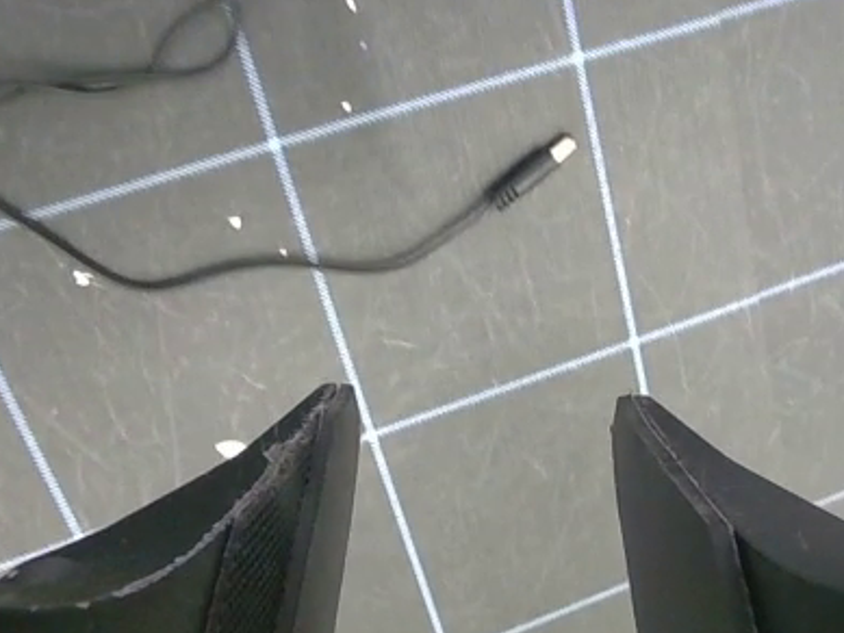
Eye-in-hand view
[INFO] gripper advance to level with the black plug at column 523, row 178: 136 millimeters.
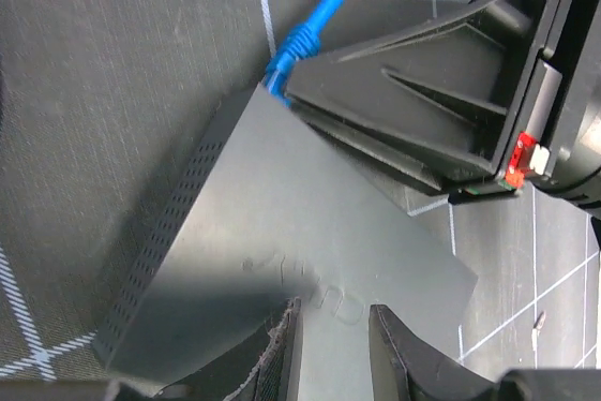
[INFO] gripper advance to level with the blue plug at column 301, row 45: 77 millimeters.
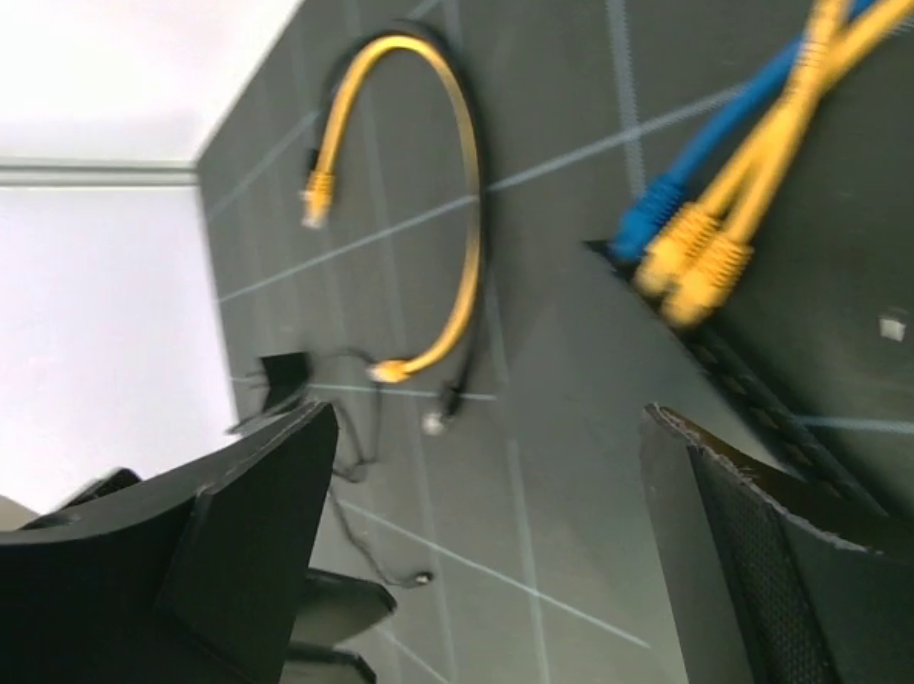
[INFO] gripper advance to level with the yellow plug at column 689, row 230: 75 millimeters.
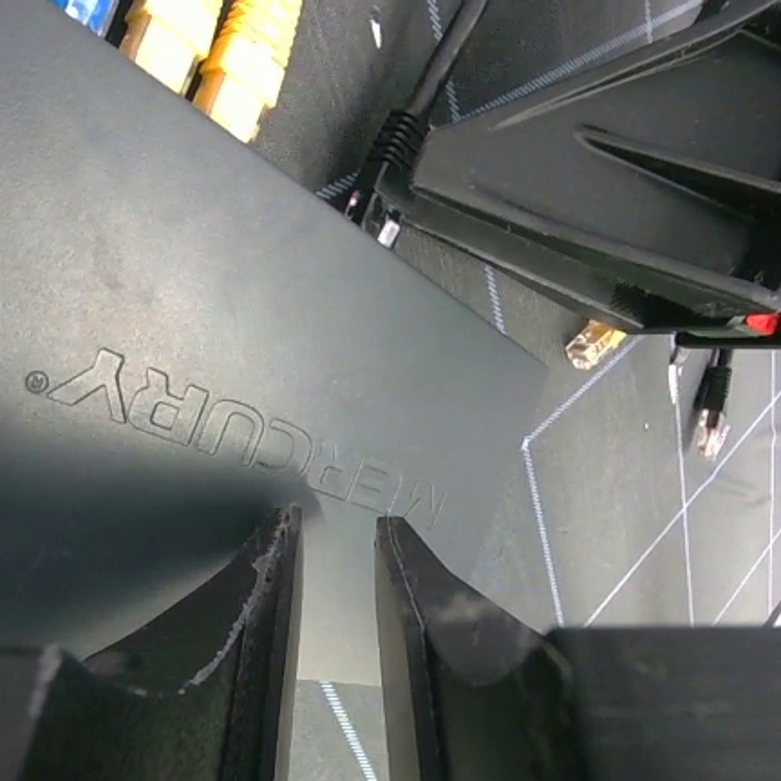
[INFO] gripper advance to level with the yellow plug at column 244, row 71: 58 millimeters.
